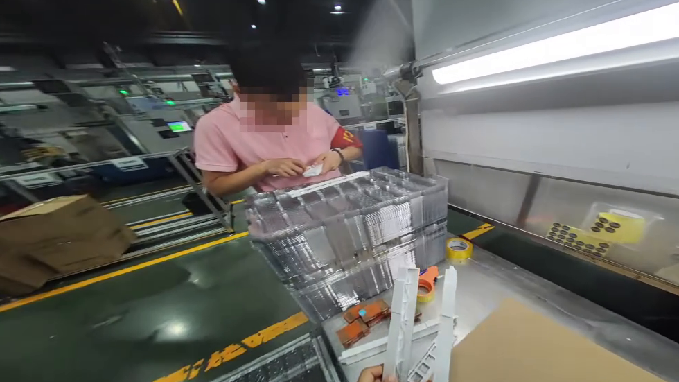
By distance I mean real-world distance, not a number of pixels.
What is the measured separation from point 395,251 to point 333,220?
10.65 inches

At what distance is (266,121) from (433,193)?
1.738 feet

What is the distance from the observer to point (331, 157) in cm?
81.2

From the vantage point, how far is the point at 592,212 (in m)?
0.43

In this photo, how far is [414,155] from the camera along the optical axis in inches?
35.97

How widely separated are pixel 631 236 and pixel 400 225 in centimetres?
52.6

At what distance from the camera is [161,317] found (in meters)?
2.03

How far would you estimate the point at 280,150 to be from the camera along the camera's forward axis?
2.697ft

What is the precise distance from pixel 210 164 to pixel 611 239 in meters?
1.16

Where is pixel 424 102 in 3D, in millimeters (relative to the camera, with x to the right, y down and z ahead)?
(312, -425, 804)

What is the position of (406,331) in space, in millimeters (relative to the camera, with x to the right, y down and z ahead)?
(105, 298, 310)

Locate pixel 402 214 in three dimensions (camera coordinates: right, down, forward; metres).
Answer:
(0.177, 0.089, 0.590)

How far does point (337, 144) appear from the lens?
3.159 ft

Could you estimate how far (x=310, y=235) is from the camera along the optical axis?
0.53 m

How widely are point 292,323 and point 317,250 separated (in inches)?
51.30

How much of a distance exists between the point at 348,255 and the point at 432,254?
1.206 ft

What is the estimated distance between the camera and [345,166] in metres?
3.00

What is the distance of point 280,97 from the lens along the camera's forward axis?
26.63 inches
